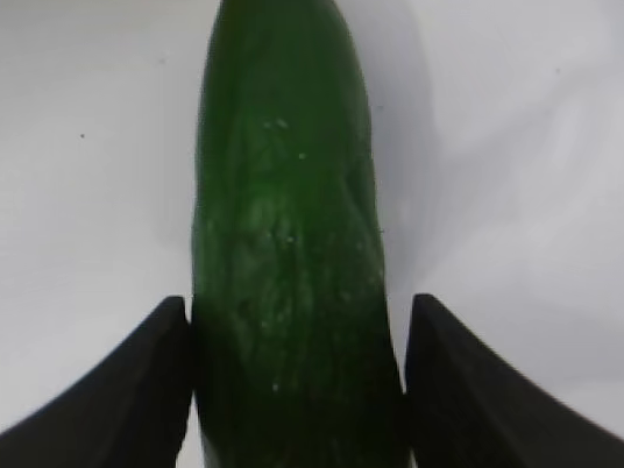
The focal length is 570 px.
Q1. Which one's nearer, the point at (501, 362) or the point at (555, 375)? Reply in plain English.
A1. The point at (501, 362), it seems.

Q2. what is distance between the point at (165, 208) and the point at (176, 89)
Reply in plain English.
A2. I'd say 3.0 centimetres.

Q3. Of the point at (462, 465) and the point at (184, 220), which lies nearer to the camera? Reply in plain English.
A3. The point at (462, 465) is closer.

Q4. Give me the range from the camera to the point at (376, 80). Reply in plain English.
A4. Around 14.5 centimetres.

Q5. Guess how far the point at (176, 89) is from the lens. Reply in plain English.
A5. 14.3 centimetres or so.

